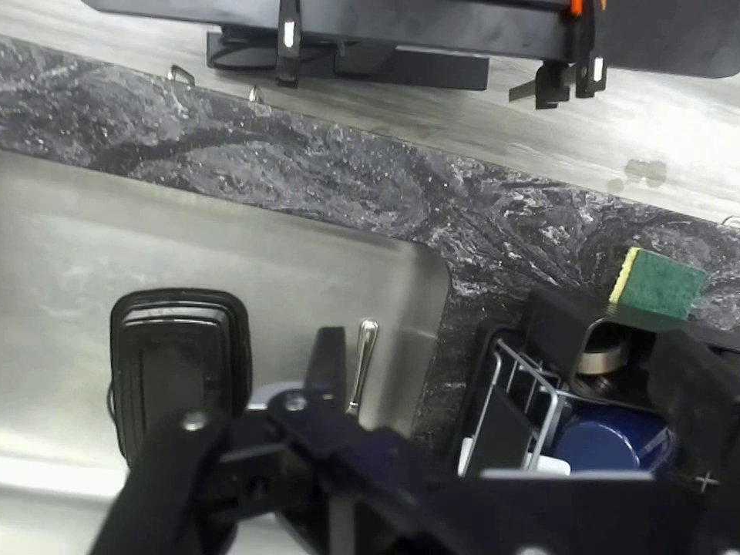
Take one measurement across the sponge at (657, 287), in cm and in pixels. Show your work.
Actual size ~ 8.1 cm
Endpoints: (619, 273), (693, 301)
Apparent size = sqrt((693 - 619)**2 + (301 - 273)**2) = 79 px
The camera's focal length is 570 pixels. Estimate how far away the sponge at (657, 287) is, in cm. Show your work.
Distance = focal length * actual size / apparent size = 570 * 8.1 / 79 = 58.4 cm
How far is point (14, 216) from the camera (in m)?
0.585
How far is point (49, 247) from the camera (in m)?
0.597
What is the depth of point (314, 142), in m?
0.500
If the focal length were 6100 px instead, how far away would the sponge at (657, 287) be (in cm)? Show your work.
Distance = focal length * actual size / apparent size = 6100 * 8.1 / 79 = 625.4 cm
